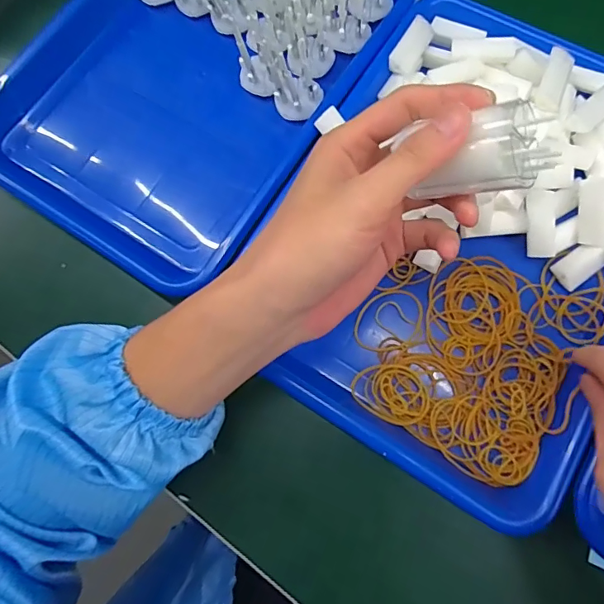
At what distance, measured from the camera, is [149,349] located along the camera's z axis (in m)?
0.258

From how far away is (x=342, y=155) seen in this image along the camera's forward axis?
0.223 m

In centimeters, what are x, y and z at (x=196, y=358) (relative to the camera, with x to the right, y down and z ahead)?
(-5.1, 2.6, 24.6)

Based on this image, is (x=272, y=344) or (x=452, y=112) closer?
(x=452, y=112)

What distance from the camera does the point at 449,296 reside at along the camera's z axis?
319 millimetres

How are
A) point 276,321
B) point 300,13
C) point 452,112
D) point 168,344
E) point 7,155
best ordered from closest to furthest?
point 452,112
point 276,321
point 168,344
point 300,13
point 7,155

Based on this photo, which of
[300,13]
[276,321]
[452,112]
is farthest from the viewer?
[300,13]

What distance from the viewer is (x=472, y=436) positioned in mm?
304

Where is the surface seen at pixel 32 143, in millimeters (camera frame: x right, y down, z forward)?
(-224, -137, 401)

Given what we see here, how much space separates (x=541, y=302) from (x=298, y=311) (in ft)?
0.626

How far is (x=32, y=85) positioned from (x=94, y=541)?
349mm

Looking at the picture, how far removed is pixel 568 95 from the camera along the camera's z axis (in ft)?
1.034

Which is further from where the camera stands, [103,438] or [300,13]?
[300,13]

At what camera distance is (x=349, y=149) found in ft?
0.738

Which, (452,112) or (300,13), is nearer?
(452,112)

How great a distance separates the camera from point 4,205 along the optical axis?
1.532 feet

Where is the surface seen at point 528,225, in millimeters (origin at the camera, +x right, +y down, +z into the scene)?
(156, -53, 303)

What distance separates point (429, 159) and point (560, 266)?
18.0 centimetres

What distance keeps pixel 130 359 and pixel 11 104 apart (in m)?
0.278

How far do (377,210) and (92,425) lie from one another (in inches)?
7.22

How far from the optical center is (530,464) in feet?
0.963

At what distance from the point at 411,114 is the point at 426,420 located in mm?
192

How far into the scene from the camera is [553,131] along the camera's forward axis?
313mm
